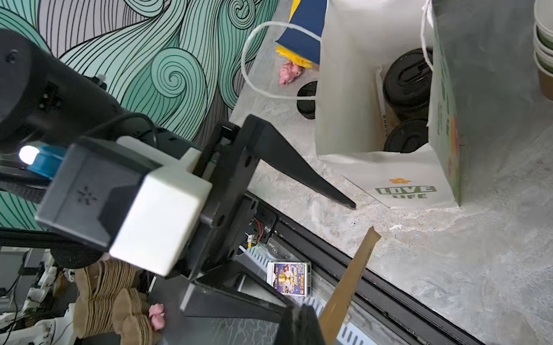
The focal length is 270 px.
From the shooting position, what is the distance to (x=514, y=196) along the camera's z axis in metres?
0.36

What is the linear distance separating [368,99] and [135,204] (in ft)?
1.27

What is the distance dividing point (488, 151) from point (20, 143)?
0.52m

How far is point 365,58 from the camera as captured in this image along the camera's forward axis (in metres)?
0.41

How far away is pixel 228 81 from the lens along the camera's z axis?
913mm

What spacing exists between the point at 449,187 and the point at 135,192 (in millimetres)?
329

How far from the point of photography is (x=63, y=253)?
0.76 metres

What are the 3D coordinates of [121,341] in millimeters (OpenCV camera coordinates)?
(-46, 47, 85)

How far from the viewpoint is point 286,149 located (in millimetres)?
168

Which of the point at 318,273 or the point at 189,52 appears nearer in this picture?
the point at 318,273

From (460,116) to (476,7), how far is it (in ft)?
0.67

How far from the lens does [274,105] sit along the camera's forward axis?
30.17 inches

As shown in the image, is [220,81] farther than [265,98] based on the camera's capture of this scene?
Yes

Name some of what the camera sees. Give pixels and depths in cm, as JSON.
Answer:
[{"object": "loose lid", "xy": [307, 111], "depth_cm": 64.5}, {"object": "white paper bag", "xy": [371, 14], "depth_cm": 34.3}]

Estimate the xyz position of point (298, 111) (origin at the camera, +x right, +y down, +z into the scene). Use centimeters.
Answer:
(5.9, -14.4, 66.5)

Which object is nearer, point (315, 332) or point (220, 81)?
point (315, 332)

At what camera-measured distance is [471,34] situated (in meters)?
0.46

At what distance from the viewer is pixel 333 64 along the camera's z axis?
13.29 inches
